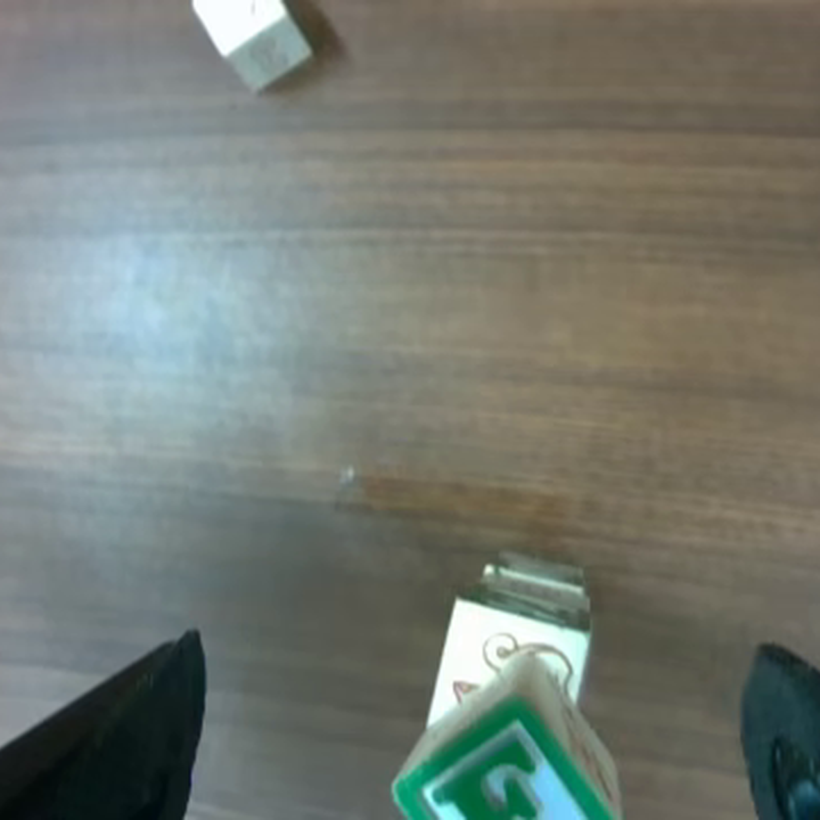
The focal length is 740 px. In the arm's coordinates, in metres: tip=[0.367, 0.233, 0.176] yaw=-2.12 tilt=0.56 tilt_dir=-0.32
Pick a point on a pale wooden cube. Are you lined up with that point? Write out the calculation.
Pale wooden cube: pixel (276, 58)
Going straight down, the gripper lands at: (520, 598)
Offset right in the image ≈ -0.110 m
Offset up in the image ≈ 0.203 m
Image right, in the arm's axes = (cos(yaw), sin(yaw)) = (cos(-2.12), sin(-2.12)) = (-0.522, -0.853)
Image up, in the arm's axes = (-sin(yaw), cos(yaw)) = (0.853, -0.522)
Move = offset right × image right + offset up × image up = -0.110 × (-0.522, -0.853) + 0.203 × (0.853, -0.522) = (0.231, -0.012) m
New position = tip + move = (0.367, 0.233) + (0.231, -0.012) = (0.598, 0.221) m
Length of the move = √(0.231² + (-0.012)²) = 0.231 m
Lined up (within 0.02 m)? 0.231 ≥ 0.02, so no
